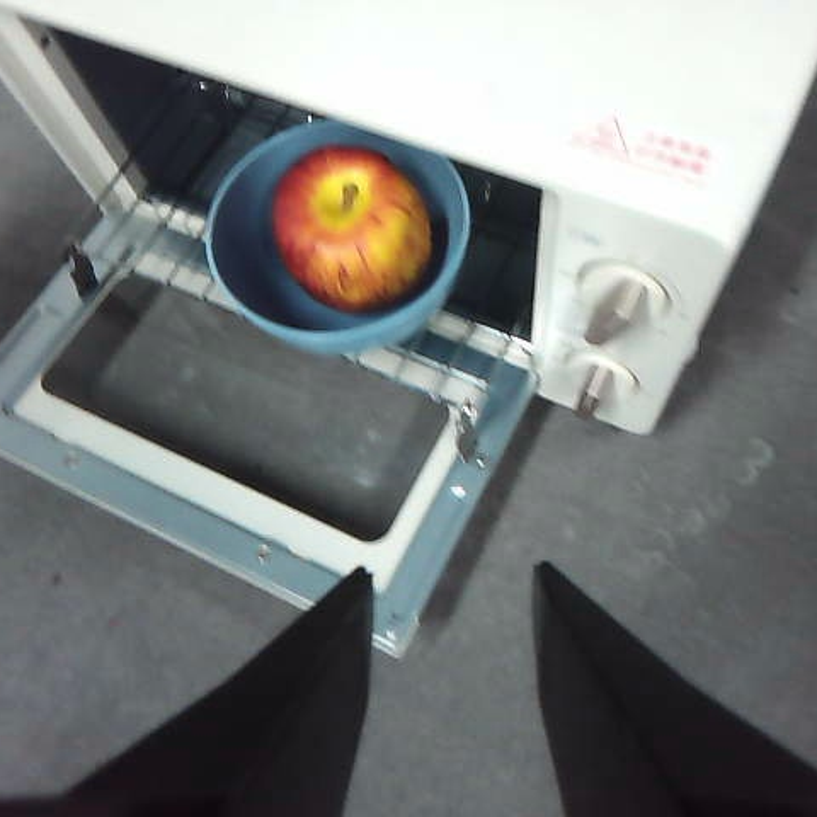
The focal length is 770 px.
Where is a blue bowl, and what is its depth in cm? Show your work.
Location: (244, 259)
Edges: (213, 199), (454, 280)
Span in the image = sqrt((454 - 213)**2 + (280 - 199)**2) = 254 px
Real span ~ 11.5 cm
Distance = focal length * real span / span in the image = 770 * 11.5 / 254 = 34.9 cm
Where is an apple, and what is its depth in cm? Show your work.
Location: (351, 217)
Edges: (291, 168), (411, 288)
Span in the image = sqrt((411 - 291)**2 + (288 - 168)**2) = 170 px
Real span ~ 7.5 cm
Distance = focal length * real span / span in the image = 770 * 7.5 / 170 = 34.0 cm
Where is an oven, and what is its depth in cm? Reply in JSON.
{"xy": [615, 135], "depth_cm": 26.7}
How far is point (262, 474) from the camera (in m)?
0.44
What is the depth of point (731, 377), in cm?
44.9
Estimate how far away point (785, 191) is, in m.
0.50
